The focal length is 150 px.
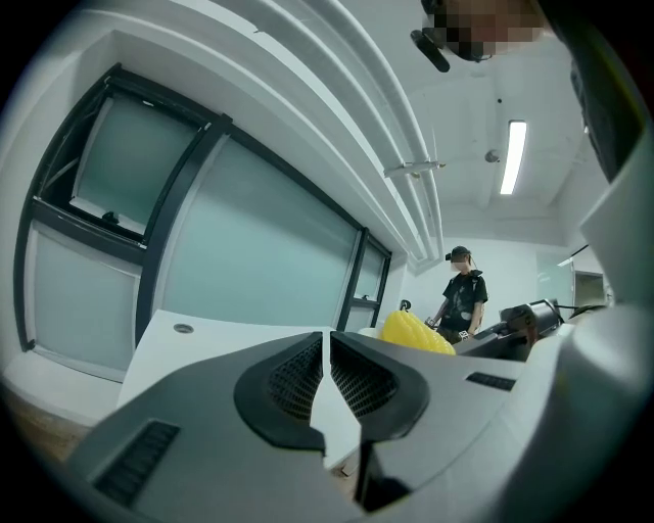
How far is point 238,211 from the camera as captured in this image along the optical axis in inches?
31.82

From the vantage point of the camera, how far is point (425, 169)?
83.0 cm

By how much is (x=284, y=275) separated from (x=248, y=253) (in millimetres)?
306

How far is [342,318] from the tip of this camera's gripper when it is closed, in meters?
1.564

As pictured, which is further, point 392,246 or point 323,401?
point 392,246

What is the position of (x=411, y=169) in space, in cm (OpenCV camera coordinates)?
(58.1, -62.7, 89.5)

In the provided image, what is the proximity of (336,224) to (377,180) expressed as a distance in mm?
540

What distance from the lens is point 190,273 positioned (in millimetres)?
648

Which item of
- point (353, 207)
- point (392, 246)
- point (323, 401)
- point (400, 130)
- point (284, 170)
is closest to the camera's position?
point (323, 401)

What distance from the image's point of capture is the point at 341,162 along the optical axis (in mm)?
931

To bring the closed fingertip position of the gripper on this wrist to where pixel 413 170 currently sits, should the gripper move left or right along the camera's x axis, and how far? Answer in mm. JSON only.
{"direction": "right", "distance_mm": 585}

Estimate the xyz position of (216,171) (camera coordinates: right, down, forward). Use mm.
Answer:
(-611, -492, 675)

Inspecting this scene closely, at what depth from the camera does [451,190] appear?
2258 millimetres

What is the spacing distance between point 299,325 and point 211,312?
70.7cm

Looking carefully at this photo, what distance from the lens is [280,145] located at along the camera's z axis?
0.778 metres

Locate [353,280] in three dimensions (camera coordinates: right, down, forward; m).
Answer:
(0.276, 0.216, 1.599)

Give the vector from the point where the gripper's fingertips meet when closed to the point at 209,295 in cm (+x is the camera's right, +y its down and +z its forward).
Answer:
(-65.9, 14.7, 61.9)

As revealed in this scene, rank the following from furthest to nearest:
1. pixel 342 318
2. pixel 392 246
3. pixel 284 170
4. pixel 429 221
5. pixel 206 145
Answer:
pixel 429 221
pixel 392 246
pixel 342 318
pixel 284 170
pixel 206 145

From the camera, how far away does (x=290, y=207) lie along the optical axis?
3.497 ft

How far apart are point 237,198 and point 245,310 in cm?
68.5

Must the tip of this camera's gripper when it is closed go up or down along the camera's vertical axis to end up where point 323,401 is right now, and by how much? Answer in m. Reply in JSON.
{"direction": "down", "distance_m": 0.256}

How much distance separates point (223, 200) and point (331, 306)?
1.285 metres

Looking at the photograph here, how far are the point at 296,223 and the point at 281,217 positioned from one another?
5.32 inches

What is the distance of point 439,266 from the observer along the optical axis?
8.666 ft

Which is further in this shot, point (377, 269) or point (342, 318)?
point (377, 269)

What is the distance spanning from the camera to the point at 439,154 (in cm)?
168.4

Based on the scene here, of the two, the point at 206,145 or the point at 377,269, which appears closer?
the point at 206,145
